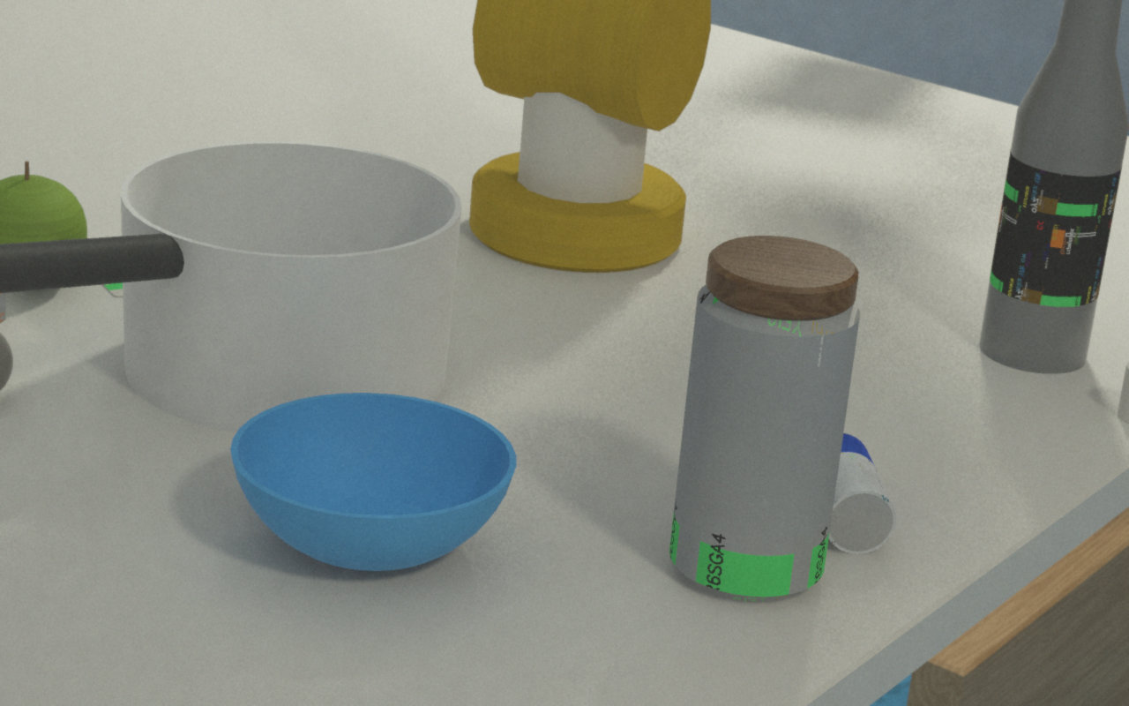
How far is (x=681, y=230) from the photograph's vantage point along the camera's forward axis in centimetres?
141.5

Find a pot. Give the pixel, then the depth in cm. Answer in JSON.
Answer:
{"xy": [263, 308], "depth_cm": 111.2}

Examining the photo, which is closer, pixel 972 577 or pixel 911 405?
pixel 972 577

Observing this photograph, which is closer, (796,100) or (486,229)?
(486,229)

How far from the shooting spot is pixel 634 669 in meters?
0.967

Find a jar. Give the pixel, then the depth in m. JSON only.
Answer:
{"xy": [765, 416], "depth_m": 0.986}

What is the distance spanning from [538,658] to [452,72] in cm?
83.1

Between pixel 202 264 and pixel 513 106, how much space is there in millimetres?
585

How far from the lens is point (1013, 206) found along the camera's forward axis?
1271 mm

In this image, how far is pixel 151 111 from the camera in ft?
5.208

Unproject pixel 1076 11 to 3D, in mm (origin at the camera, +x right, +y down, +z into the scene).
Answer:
(269, -179, 1231)

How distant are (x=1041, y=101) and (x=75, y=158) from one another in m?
0.613

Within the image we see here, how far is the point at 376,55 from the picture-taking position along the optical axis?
5.753 ft

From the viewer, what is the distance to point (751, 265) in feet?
3.240

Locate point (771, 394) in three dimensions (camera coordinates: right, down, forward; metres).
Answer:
(0.087, 0.017, 0.982)

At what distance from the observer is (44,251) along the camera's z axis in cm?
104.9

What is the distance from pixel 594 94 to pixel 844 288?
0.401m

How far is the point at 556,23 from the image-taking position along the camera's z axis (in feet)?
4.389
